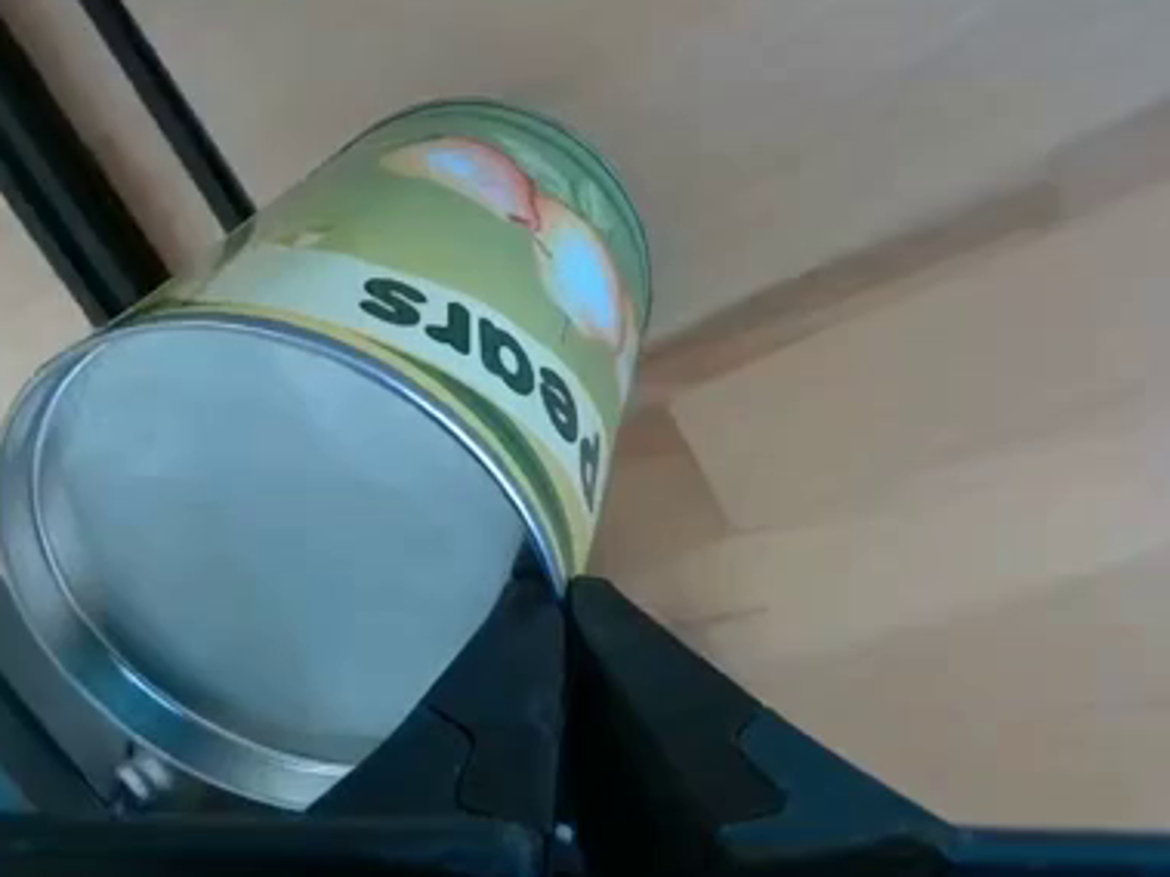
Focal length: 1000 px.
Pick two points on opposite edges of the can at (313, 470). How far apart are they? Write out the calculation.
Physical size ≈ 11.3 cm
Edges: (67, 676), (631, 205)
Apparent size = √((631 − 67)² + (676 − 205)²) = 735 px
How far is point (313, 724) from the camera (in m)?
0.137
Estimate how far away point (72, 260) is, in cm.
28.6
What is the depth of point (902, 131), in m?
0.197
